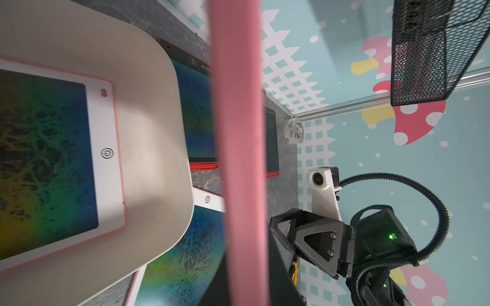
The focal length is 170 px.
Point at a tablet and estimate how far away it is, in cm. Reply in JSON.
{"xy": [62, 205], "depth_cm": 18.9}
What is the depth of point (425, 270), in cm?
53.7
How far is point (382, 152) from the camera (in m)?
0.646
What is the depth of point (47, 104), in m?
0.187
